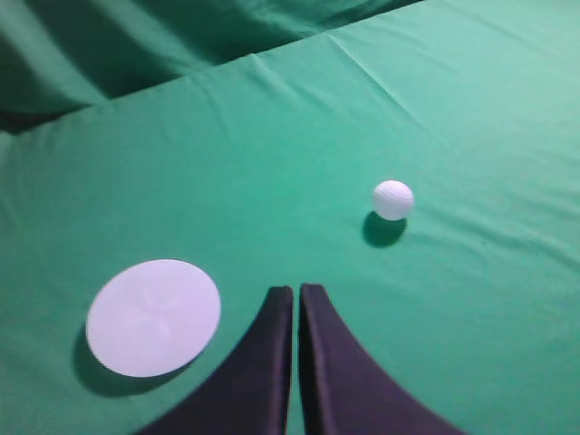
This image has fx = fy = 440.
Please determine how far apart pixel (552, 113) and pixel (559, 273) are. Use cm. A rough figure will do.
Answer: 23 cm
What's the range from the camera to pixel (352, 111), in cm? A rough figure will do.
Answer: 59 cm
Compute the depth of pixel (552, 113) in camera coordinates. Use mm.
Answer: 533 mm
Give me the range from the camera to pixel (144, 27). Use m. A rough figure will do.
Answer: 0.68 m
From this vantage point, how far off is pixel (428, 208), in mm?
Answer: 459 mm
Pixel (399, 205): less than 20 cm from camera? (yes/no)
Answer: no
